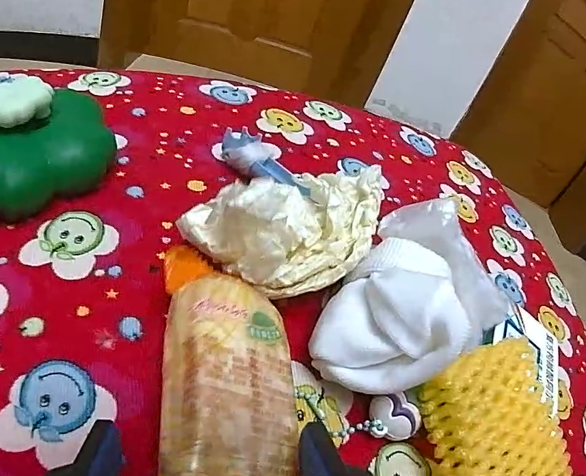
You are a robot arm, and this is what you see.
<question>Work out how far the spot at pixel (333, 333) is from the camera's viewpoint. In mm, please.</question>
<answer>It's roughly 138 millimeters from the lens.</answer>
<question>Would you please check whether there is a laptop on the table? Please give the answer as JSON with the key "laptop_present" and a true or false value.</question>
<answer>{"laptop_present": false}</answer>
<question>From the viewpoint of this shot, is the small heart keychain seen at (394, 418) under 64 millimeters away?</question>
<answer>No.</answer>
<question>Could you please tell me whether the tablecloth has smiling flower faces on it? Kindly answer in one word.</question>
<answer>Yes</answer>
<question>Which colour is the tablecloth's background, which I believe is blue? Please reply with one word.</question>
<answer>Red</answer>
